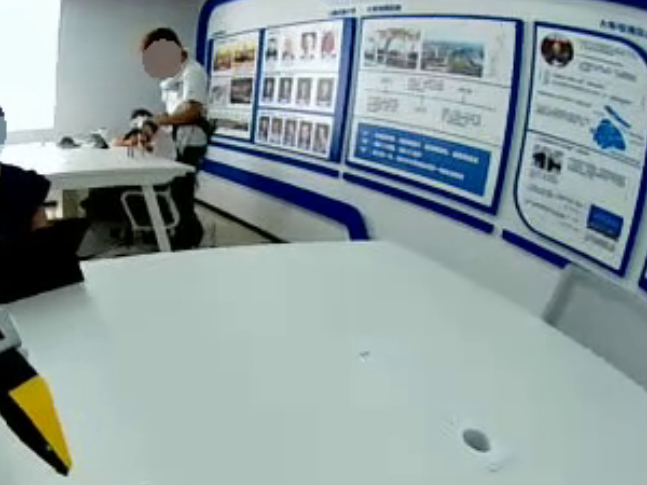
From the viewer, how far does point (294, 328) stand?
0.68 meters

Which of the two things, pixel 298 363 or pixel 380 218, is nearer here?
pixel 298 363

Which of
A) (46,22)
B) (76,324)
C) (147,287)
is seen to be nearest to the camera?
(76,324)

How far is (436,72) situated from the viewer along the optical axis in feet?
8.22

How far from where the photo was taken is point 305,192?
11.629ft

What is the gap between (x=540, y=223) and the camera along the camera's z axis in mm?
2116

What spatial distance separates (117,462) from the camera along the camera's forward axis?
340 millimetres

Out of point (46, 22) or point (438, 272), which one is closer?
point (438, 272)

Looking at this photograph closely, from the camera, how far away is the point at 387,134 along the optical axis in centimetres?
285.6

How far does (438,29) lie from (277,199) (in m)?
2.00

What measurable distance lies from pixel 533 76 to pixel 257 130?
252.3 cm

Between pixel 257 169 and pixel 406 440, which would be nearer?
pixel 406 440

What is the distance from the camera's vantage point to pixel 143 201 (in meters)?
2.45

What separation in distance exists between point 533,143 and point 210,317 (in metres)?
2.02

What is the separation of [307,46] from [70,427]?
11.281ft

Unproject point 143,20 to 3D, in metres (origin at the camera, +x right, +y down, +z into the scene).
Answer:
(-1.683, -2.481, 4.211)

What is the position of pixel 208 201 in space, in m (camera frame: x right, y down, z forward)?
(-1.199, -0.454, 4.745)

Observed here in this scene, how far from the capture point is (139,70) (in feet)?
14.18

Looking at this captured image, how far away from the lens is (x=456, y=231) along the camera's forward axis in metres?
2.52

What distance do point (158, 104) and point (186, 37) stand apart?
2.788 ft

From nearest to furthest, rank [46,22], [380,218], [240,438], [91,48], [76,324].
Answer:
[240,438] → [76,324] → [380,218] → [46,22] → [91,48]

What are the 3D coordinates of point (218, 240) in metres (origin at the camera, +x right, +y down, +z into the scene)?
(-0.886, -0.025, 3.837)

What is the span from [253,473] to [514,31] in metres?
2.45
